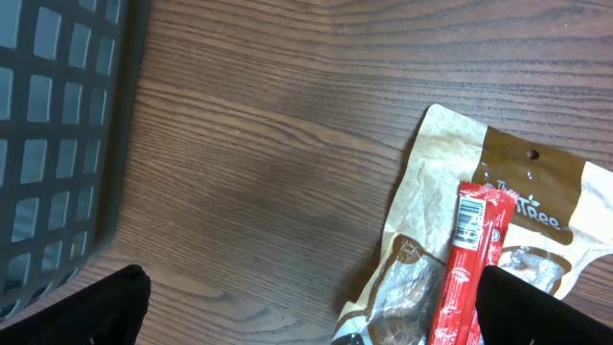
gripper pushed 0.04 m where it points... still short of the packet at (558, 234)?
Yes.
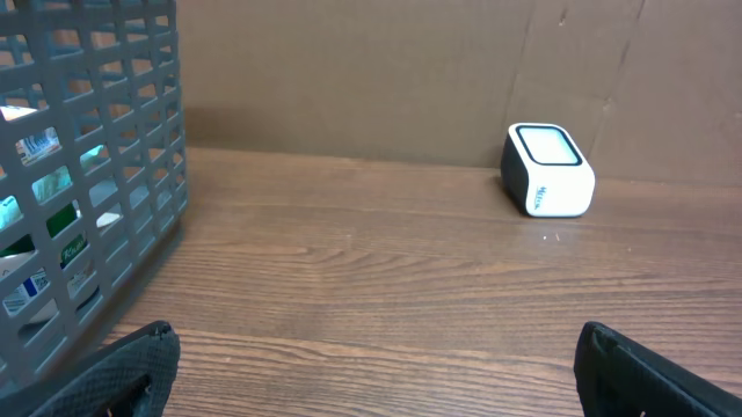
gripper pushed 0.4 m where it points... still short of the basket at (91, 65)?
No.
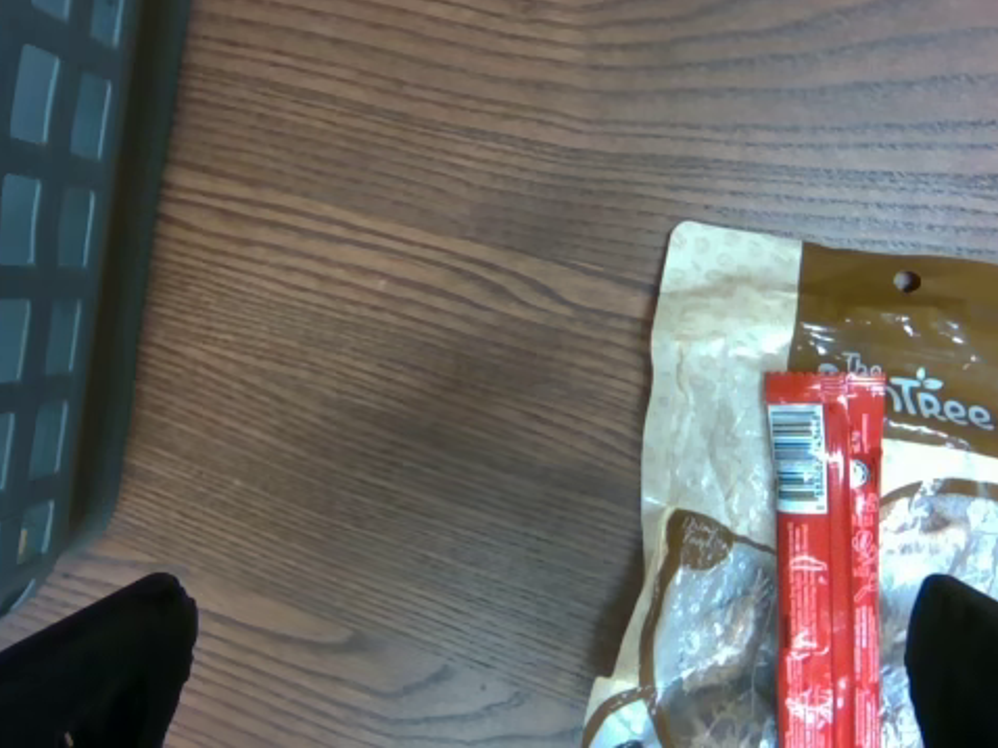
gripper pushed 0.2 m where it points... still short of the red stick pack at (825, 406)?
No.
